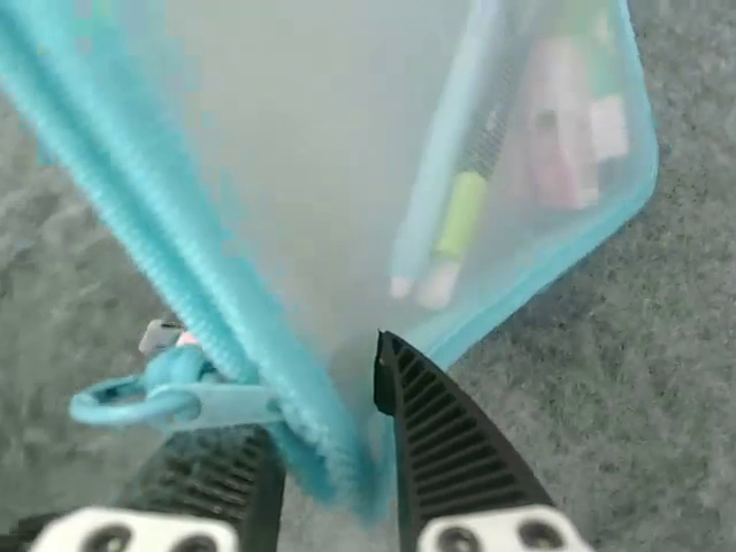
Input: depth from camera for point <213, 490>
(in millimetres) No need to be exact. Just the number.
Output: 76
Input: Camera distance of point <391, 386>, in millimetres? No need to be exact. Just the number.
Output: 103
Input: I'd like the distance from the camera to point <470, 224>. (in millimetres) No need to be exact. Just the number.
Output: 181
Input: What distance separates point <469, 484> from the camera, in millimetres? No need to be exact. Just the number.
Output: 78
Input: Find the distance between point <414, 315> and the camera. (in millimetres) No need to be exact. Just the number.
Output: 172
Input: distance from camera to point <649, 334>, in millimetres? No need to be exact. Just the number.
Output: 218
Input: Work out how far point <123, 529> is from the camera's viewpoint. (in millimetres) No need to be exact. Just the number.
Output: 66
